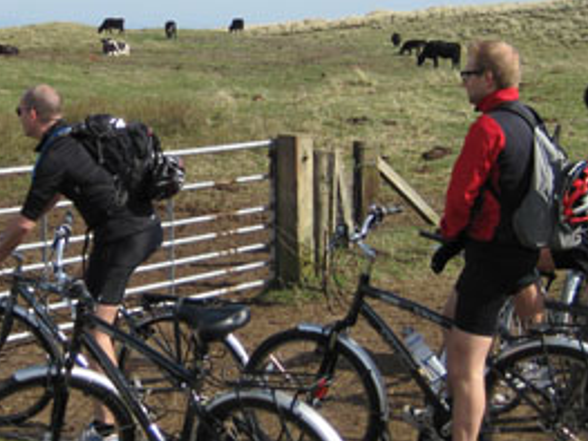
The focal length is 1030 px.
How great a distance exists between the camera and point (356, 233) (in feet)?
17.7

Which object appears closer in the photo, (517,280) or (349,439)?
(517,280)

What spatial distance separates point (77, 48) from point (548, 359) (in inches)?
1948

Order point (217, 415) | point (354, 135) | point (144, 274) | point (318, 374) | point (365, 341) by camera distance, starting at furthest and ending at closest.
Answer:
point (354, 135), point (144, 274), point (365, 341), point (318, 374), point (217, 415)

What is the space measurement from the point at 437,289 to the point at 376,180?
1.20 meters

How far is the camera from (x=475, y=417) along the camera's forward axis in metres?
4.76

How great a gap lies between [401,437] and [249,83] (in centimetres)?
2923

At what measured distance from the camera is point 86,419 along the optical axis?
4.97 metres

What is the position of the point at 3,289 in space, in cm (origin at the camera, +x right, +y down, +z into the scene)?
(-285, 69, 999)

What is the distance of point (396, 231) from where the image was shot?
12656mm

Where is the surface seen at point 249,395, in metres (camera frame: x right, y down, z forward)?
(-0.18, 0.68, 4.09)

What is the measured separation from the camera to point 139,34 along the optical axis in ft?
218

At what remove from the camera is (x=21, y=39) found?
190 ft

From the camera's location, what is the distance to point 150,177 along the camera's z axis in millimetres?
5431

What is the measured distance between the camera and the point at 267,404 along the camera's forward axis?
406cm

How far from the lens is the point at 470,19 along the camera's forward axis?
72130mm

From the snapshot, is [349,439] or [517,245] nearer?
[517,245]

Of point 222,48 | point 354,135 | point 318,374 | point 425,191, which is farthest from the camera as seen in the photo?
point 222,48

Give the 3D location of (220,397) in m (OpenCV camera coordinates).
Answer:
(-0.30, 0.70, 4.17)

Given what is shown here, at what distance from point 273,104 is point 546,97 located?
23.1 ft

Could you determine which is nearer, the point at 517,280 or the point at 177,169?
the point at 517,280

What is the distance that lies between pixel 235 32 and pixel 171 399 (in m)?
69.8

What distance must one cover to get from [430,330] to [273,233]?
1978 mm
